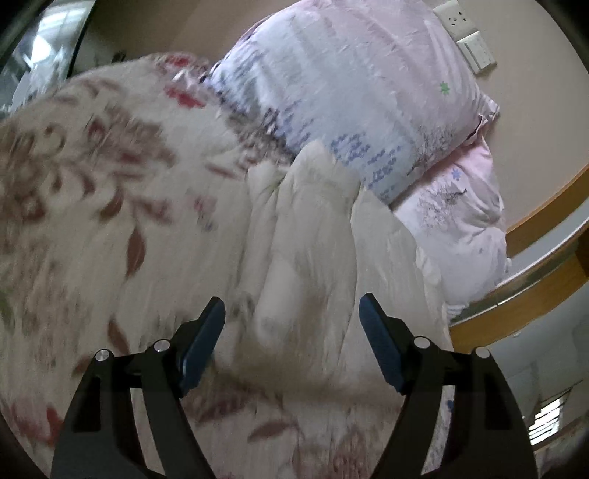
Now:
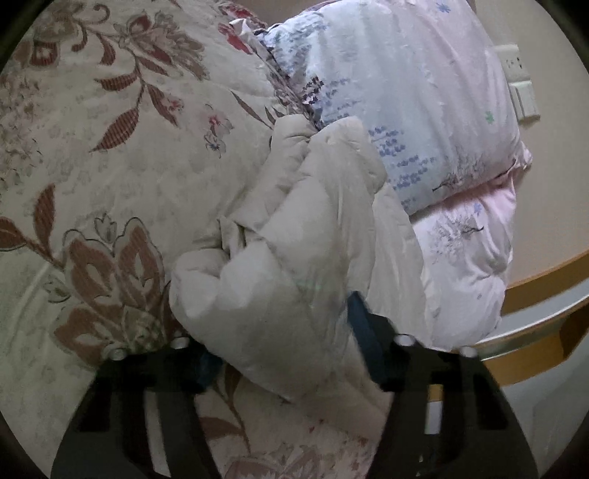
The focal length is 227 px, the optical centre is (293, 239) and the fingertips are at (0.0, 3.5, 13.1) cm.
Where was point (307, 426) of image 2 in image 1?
[344, 410]
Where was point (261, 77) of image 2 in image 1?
[222, 129]
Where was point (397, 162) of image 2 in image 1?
[366, 161]
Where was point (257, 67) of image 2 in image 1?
[215, 118]
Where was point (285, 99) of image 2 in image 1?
[249, 141]
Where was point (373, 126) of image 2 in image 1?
[335, 136]
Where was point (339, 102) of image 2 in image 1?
[298, 125]
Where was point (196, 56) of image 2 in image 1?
[159, 140]
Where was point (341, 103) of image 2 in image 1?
[301, 125]
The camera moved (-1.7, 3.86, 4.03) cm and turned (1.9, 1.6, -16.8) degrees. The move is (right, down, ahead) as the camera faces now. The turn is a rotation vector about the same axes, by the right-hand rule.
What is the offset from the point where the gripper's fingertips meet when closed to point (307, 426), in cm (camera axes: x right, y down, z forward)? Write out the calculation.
Same point in image 1: (344, 410)
Lens distortion: too large to triangulate
Depth ≈ 13.6 cm
Right of the camera ≈ 1.1 cm
Down from the camera ≈ 15.1 cm
Offset = (right, down, depth) - fingertips = (1.1, 15.1, 13.6) - (0.0, 3.5, 13.1) = (1.1, 11.6, 0.5) cm
Would the fingertips close on that exact spot? no
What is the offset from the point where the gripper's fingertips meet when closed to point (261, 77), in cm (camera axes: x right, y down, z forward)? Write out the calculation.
Same point in image 1: (222, 129)
Lens distortion: too large to triangulate
Depth ≈ 21.7 cm
Right of the camera ≈ -3.8 cm
Down from the camera ≈ -19.3 cm
Offset = (right, down, depth) - fingertips = (-3.8, -19.3, 21.7) - (0.0, 3.5, 13.1) = (-3.8, -22.8, 8.6) cm
Would the fingertips close on that exact spot? no
